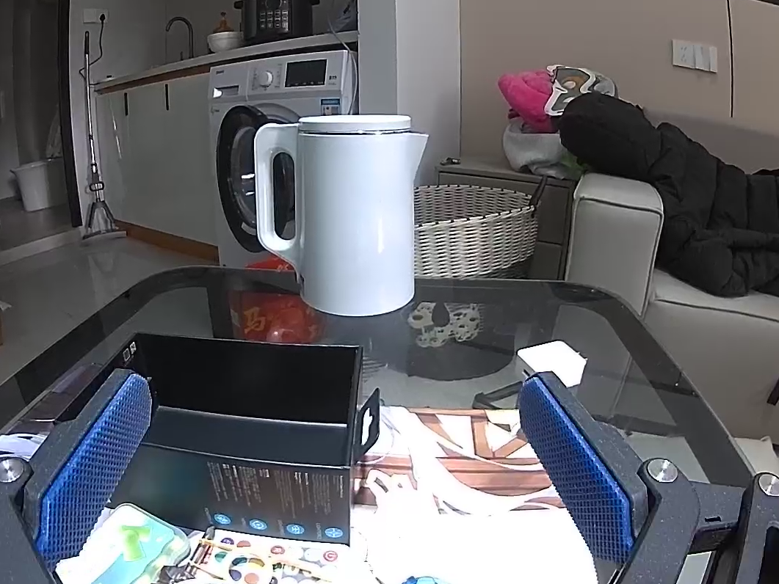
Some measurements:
Starting at the camera, which would the arm touch after the shorter straight move, the white kettle or the paint palette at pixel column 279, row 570?
A: the white kettle
B: the paint palette
Answer: B
If the black box at pixel column 255, row 441 were slid straight up to the top edge of the photo, would it still be in the left half?
A: no
B: yes
Answer: B
